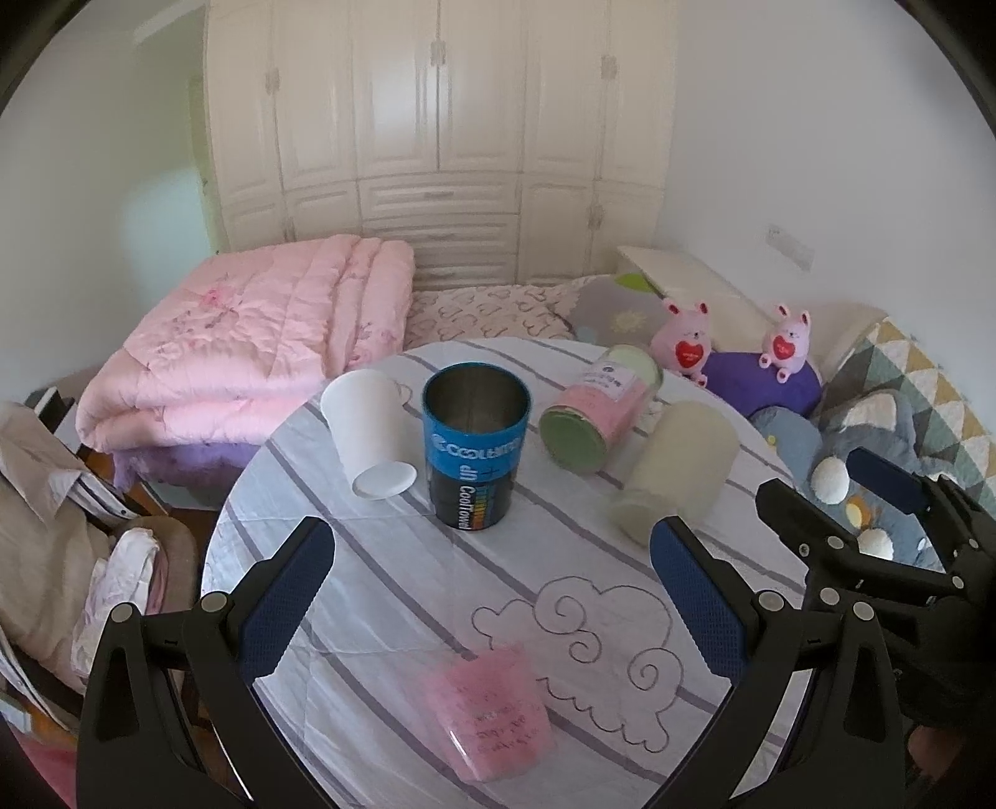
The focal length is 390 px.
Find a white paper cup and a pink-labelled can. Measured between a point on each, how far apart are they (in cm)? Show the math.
White paper cup: pixel (361, 402), depth: about 28.4 cm
Pink-labelled can: pixel (596, 411), depth: about 28.4 cm
Difference in the image plane: about 18.0 cm
Depth difference = 28.4 - 28.4 = 0.0 cm
Straight-line distance = sqrt(difference in the image plane^2 + depth difference^2) = sqrt(18.0^2 + 0.0^2) = 18.0 cm
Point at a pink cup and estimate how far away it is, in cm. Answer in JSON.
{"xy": [485, 703], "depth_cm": 14.0}
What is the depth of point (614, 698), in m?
0.178
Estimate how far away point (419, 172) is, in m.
1.538
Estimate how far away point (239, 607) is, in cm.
6.1
